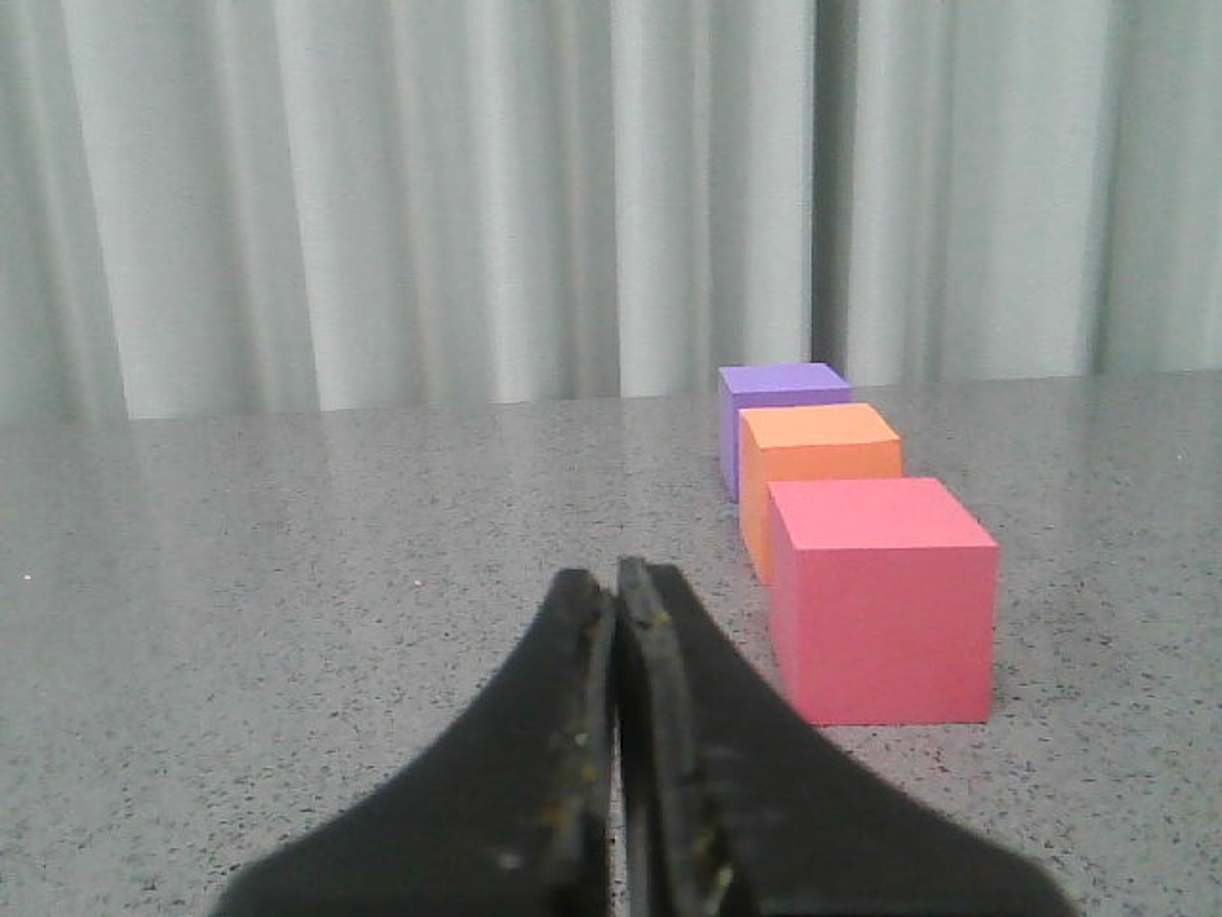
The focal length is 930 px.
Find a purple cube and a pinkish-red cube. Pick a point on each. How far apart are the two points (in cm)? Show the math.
Purple cube: at (783, 383), depth: about 49.2 cm
Pinkish-red cube: at (884, 568), depth: about 28.3 cm
Difference across the image: about 6.4 cm
Depth difference = 49.2 - 28.3 = 20.9 cm
Total distance = sqrt(difference across the image^2 + depth difference^2) = sqrt(6.4^2 + 20.9^2) = 21.9 cm
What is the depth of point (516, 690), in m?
0.088
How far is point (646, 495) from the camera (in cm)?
51.0
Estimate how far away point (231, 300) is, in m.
0.729
